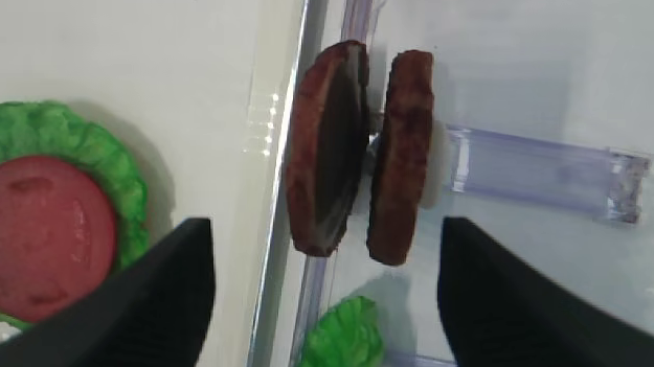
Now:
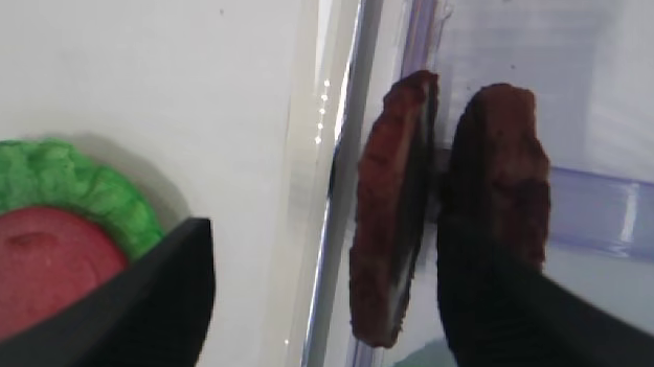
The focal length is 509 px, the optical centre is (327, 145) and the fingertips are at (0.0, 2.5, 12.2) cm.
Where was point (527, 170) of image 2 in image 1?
[415, 101]
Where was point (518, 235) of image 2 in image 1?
[408, 148]
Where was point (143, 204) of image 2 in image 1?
[126, 155]
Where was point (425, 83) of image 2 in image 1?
[350, 46]
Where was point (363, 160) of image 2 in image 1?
[296, 96]
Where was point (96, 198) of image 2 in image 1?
[86, 150]
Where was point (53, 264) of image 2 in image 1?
[48, 204]
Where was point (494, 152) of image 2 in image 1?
[394, 91]
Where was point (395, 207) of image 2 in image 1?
[318, 129]
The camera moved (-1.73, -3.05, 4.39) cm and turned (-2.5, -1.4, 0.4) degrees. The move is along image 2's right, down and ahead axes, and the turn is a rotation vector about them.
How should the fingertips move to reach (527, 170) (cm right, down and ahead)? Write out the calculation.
In image 1: (415, 101)
Lens distortion: small
Without the rotation = (415, 101) rotated by (2.5, 1.4, -0.4) degrees = (428, 78)
Disparity in x = 428 - 527 = -99 px
Pixels from centre = 428 - 327 = 101 px
Depth = (focal length × move right - pixels from centre × move ahead) / disparity = (509 × (-1.73) - 101 × 4.39) / (-99) = (-880.57 - 443.39) / (-99) = -1323.96 / (-99) = 13.4 cm
Right of the camera = (x - centre x) × depth / focal length = (527 - 327) × 13.4 / 509 = 5.3 cm
Down from the camera = (y - centre y) × depth / focal length = (170 - 145) × 13.4 / 509 = 0.7 cm
Offset = (right, down, depth) - fingertips = (5.3, 0.7, 13.4) - (0.0, 2.5, 12.2) = (5.3, -1.8, 1.2) cm
Between the fingers? no
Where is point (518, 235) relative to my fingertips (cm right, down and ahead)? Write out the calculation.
In image 1: (408, 148)
Lens distortion: small
Without the rotation = (408, 148) rotated by (2.5, 1.4, -0.4) degrees = (421, 125)
Disparity in y = 125 - 235 = -110 px
Pixels from centre = 125 - 145 = -20 px
Depth = (focal length × move down - pixels from centre × move ahead) / disparity = (509 × (-3.05) - (-20) × 4.39) / (-110) = (-1552.45 - (-87.8)) / (-110) = -1464.65 / (-110) = 13.3 cm
Right of the camera = (x - centre x) × depth / focal length = (518 - 327) × 13.3 / 509 = 5.0 cm
Down from the camera = (y - centre y) × depth / focal length = (235 - 145) × 13.3 / 509 = 2.4 cm
Offset = (right, down, depth) - fingertips = (5.0, 2.4, 13.3) - (0.0, 2.5, 12.2) = (5.0, -0.1, 1.1) cm
Between the fingers? no
